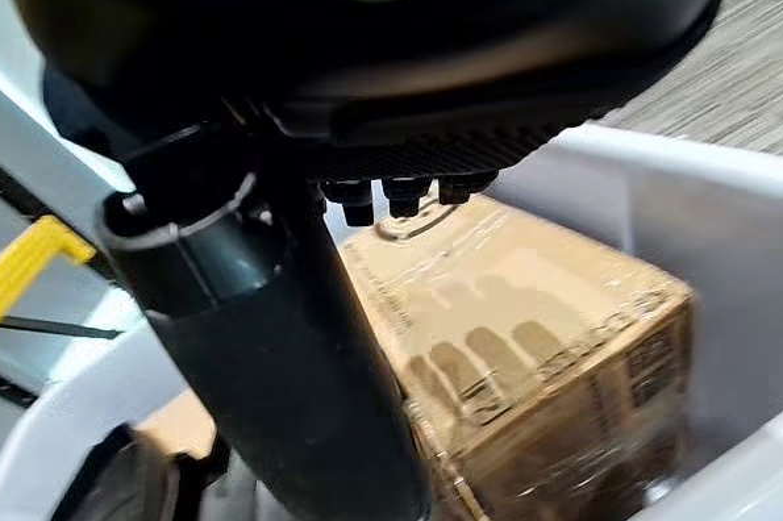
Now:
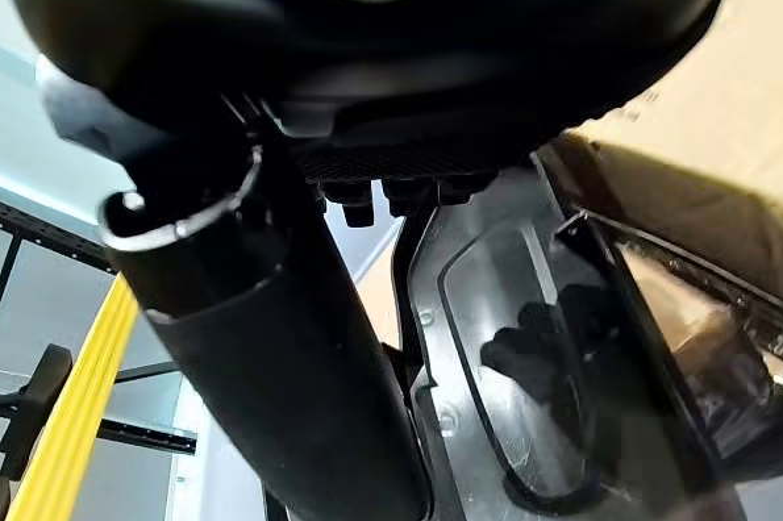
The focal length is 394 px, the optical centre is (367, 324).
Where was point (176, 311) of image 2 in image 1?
on the gripper
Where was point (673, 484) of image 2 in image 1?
out of view
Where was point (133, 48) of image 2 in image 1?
on the gripper
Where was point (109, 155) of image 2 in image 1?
on the gripper
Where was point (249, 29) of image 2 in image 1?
on the gripper
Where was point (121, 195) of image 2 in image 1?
on the gripper
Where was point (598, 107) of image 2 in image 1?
on the gripper
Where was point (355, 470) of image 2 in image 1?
on the gripper
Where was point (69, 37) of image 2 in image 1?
on the gripper
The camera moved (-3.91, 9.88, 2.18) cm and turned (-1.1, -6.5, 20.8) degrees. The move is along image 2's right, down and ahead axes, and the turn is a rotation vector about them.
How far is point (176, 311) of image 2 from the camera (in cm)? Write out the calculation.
In image 1: it moves with the camera, so can't triangulate
Estimated depth ≈ 5.4 cm
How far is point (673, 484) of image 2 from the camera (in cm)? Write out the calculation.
In image 1: out of view, so can't triangulate
Estimated depth ≈ 12.6 cm
